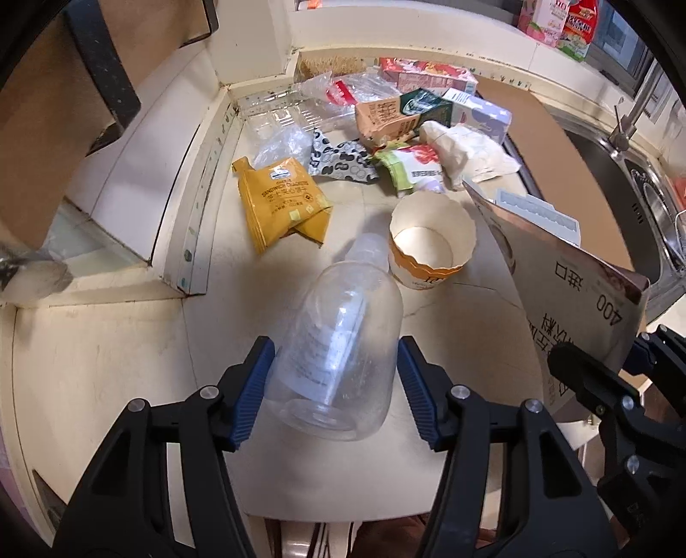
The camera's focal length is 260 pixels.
How far is the spot at pixel (132, 171) located from the spot at pixel (262, 489), in centimetres?

25.3 cm

Along the viewing direction, how far away is the spot at pixel (262, 489), in centimetres?

14.1 cm

Give the depth of the spot at pixel (323, 333) relative to the camera. Measure in centimetres.

10.4 cm

How far does the camera sit from the spot at pixel (221, 60), in centimetres?

22.6 cm

Determine whether the spot at pixel (528, 99) or the spot at pixel (132, 171) is closer to the camera.

The spot at pixel (132, 171)

Estimate depth: the spot at pixel (260, 210). Measure in centimetres.

16.8 cm

From the camera, how far is the spot at pixel (118, 228), in centimetres?

13.1 cm

